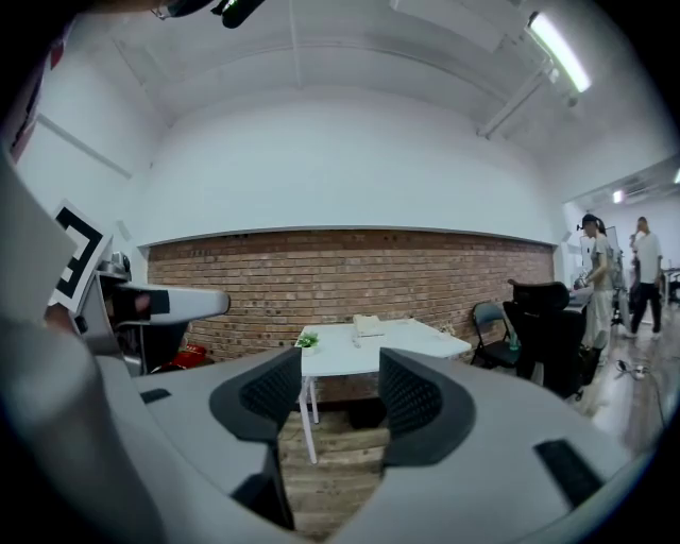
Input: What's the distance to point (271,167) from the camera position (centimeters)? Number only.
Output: 102.5
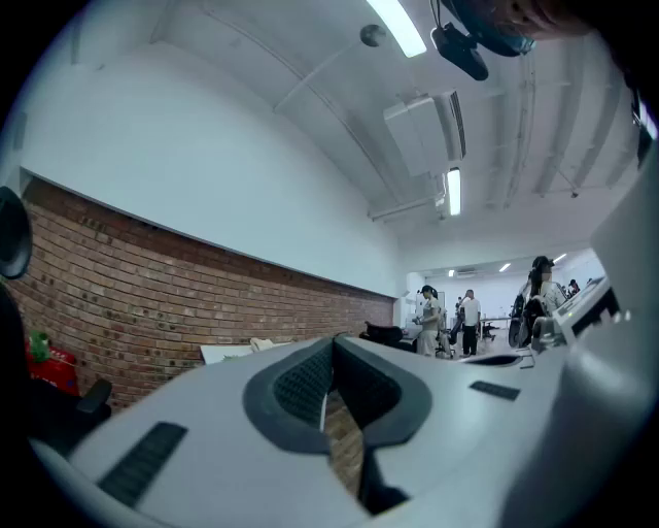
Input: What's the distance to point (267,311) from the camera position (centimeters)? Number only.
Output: 120.5
